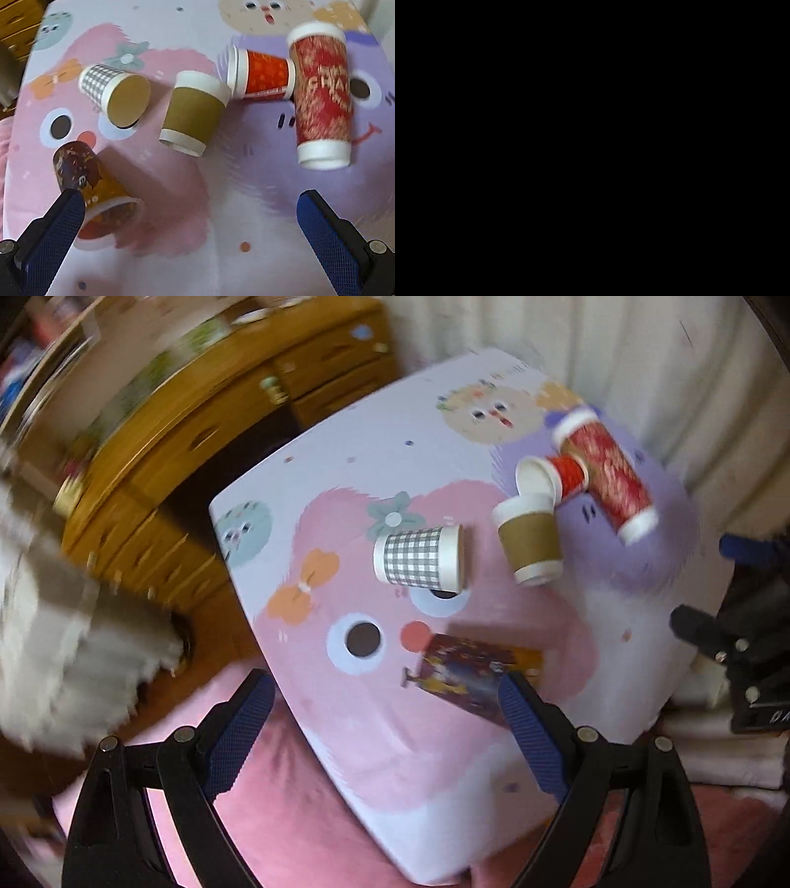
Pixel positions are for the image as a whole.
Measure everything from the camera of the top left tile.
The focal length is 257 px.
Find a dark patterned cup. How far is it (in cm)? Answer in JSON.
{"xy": [91, 189], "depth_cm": 24.4}
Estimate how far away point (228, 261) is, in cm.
26.5
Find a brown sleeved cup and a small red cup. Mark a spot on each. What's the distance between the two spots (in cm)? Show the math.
Brown sleeved cup: pixel (192, 112), depth: about 28.6 cm
Small red cup: pixel (263, 77), depth: about 29.6 cm
Difference across the image: about 9.5 cm
Depth difference = 29.6 - 28.6 = 1.0 cm
Total distance = sqrt(difference across the image^2 + depth difference^2) = sqrt(9.5^2 + 1.0^2) = 9.6 cm
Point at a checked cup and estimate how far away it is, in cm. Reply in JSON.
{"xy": [112, 91], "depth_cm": 29.6}
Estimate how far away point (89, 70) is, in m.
0.340
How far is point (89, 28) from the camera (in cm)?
46.2
